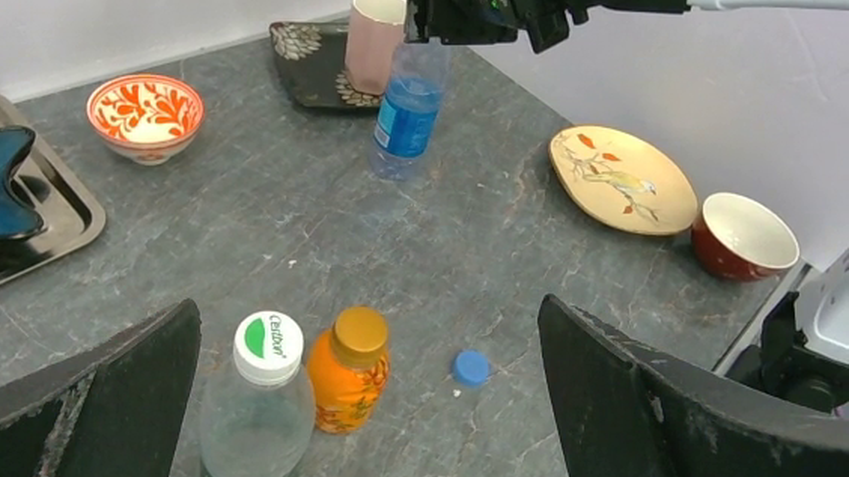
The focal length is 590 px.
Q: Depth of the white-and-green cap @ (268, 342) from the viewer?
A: About 27.2 cm
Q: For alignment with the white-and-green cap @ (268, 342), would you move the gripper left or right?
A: Left
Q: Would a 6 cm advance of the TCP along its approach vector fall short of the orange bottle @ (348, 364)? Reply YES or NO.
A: YES
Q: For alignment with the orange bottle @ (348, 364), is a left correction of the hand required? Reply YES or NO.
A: YES
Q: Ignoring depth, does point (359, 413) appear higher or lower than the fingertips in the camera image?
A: Lower
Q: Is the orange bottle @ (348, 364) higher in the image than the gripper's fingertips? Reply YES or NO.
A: NO
